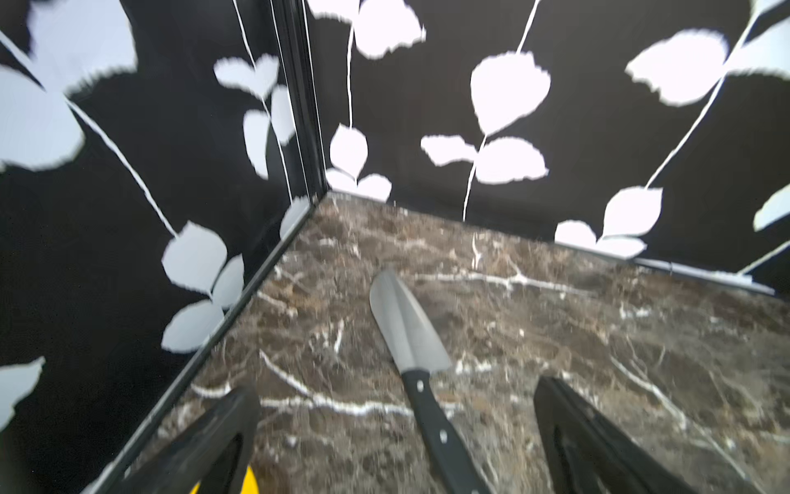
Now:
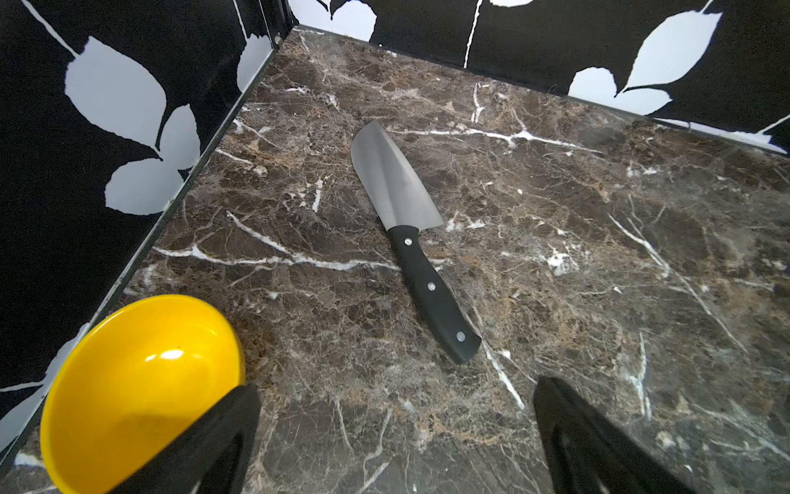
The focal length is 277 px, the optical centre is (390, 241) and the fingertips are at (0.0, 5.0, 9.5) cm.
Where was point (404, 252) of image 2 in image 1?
[416, 397]
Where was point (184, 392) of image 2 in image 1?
out of view
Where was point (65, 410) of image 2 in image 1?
out of view
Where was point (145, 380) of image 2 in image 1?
out of view
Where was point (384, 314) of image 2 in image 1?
[398, 466]
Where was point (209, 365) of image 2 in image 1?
out of view
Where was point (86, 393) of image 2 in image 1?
out of view
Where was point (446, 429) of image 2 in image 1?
out of view
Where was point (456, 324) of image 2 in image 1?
[470, 481]
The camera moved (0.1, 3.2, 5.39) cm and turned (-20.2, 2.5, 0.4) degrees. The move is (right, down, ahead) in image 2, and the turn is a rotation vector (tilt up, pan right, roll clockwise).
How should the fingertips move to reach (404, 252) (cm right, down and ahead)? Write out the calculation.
Same point in image 1: (416, 397)
Lens distortion: small, but non-square pixels can throw off triangulation
Depth by eye ≈ 26.8 cm
Right of the camera = (x - centre x) * depth / focal length = (404 - 390) * 26.8 / 277 = 1.4 cm
Down from the camera = (y - centre y) * depth / focal length = (252 - 241) * 26.8 / 277 = 1.1 cm
Offset = (right, down, depth) - fingertips = (1.4, 1.1, 26.8) - (0.0, 5.0, 9.5) = (1.4, -3.9, 17.3) cm
Would the fingertips close on that exact spot? no
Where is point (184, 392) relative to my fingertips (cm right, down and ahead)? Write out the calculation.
Same point in image 1: out of view, so can't triangulate
Depth by eye ≈ 21.6 cm
Right of the camera ≈ -16.1 cm
Down from the camera ≈ 11.0 cm
Offset = (right, down, depth) - fingertips = (-16.1, 11.0, 21.6) - (0.0, 5.0, 9.5) = (-16.1, 6.0, 12.1) cm
Would the fingertips close on that exact spot? no
